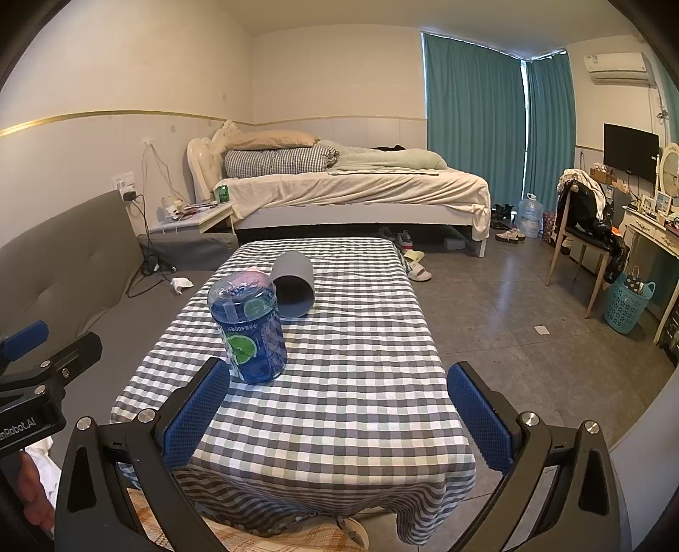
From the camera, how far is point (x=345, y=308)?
~39.7 cm
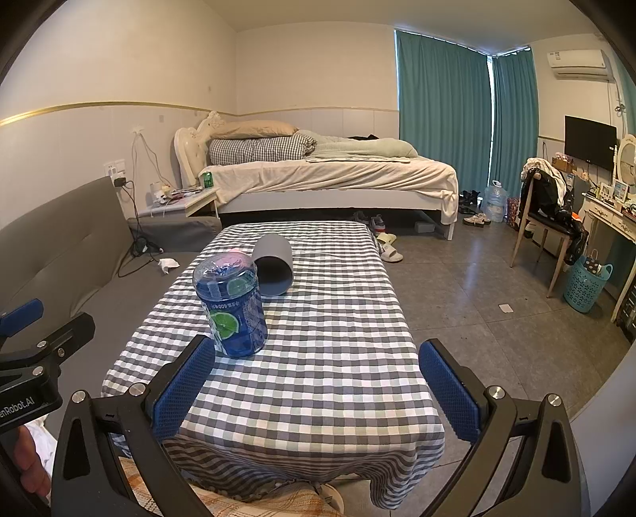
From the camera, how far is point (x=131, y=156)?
~103.1 cm
